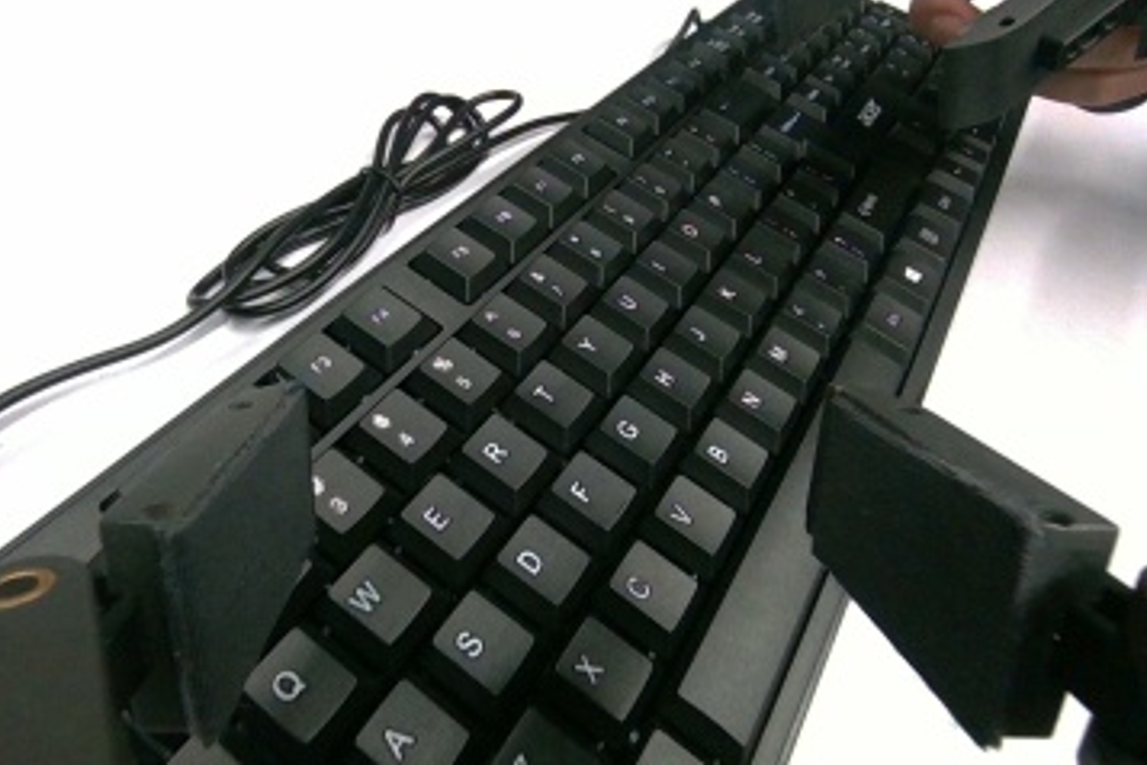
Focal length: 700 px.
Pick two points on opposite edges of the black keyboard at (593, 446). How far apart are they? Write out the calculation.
Actual size ~ 13.2 cm
Edges: (430, 232), (803, 720)
Size in the image = sqrt((803 - 430)**2 + (720 - 232)**2) = 614 px
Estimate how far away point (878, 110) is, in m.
0.27
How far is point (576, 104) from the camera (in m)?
0.26
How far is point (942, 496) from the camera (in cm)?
7.3
